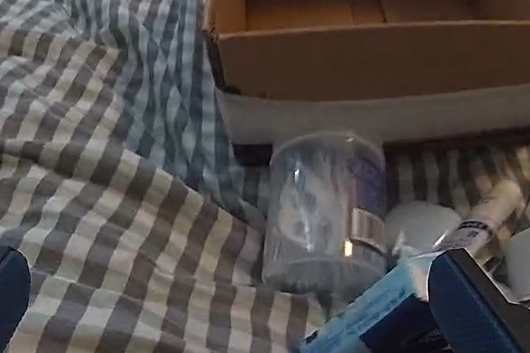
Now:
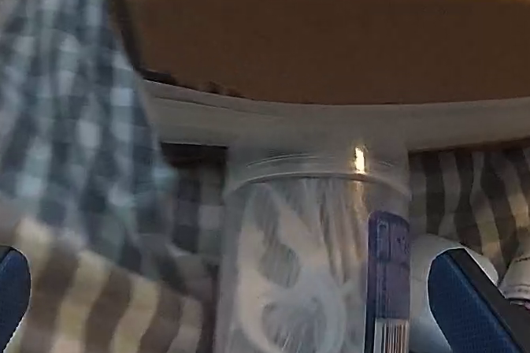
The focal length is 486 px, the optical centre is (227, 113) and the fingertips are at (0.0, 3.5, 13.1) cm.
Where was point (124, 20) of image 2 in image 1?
[213, 55]
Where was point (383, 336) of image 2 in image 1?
[361, 218]
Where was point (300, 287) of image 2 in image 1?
[317, 213]
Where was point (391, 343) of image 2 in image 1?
[367, 224]
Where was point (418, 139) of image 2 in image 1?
[400, 130]
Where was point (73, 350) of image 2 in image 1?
[182, 241]
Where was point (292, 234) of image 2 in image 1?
[313, 186]
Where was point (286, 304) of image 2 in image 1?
[309, 222]
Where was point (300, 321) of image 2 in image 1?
[317, 230]
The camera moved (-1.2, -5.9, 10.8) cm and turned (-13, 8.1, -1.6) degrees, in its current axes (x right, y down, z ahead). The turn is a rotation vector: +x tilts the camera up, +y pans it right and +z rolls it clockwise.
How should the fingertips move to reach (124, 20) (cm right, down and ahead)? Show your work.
Match in image 1: (213, 55)
Lens distortion: small
Corrected for the turn = (213, 55) rotated by (13, -8.1, 1.6) degrees = (144, -65)
Disparity in y = -65 − 20 = -85 px
Pixels from centre = -65 − 113 = -178 px
Depth = (focal length × move down − pixels from centre × move ahead) ÷ disparity = (486 × (-5.9) − (-178) × 10.8) ÷ (-85) = (-2867.4 − (-1922.4)) ÷ (-85) = -945 ÷ (-85) = 11.1 cm
Right of the camera = (x − centre x) × depth ÷ focal length = (124 − 227) × 11.1 ÷ 486 = -2.4 cm
Down from the camera = (y − centre y) × depth ÷ focal length = (20 − 113) × 11.1 ÷ 486 = -2.1 cm
From the fingertips = (right, down, depth) − fingertips = (-2.4, -2.1, 11.1) − (0.0, 3.5, 13.1) = (-2.4, -5.6, -2.0) cm
Between the fingers? no
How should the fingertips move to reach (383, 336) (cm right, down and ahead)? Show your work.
Match in image 1: (361, 218)
Lens distortion: too large to triangulate
Estimated depth ≈ 11.4 cm
Right of the camera ≈ 4.1 cm
Down from the camera ≈ 5.9 cm
From the fingertips = (right, down, depth) − fingertips = (4.1, 5.9, 11.4) − (0.0, 3.5, 13.1) = (4.1, 2.4, -1.7) cm
Between the fingers? no
